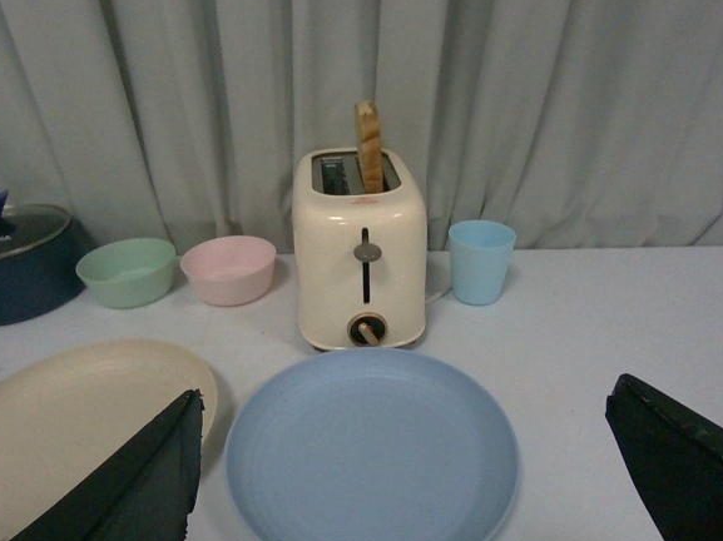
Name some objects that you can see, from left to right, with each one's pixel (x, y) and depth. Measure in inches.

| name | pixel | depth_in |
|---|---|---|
| green bowl | [124, 273] | 25.8 |
| pink bowl | [231, 271] | 25.9 |
| cream toaster | [360, 254] | 17.0 |
| bread slice | [367, 122] | 19.0 |
| light blue cup | [480, 251] | 21.3 |

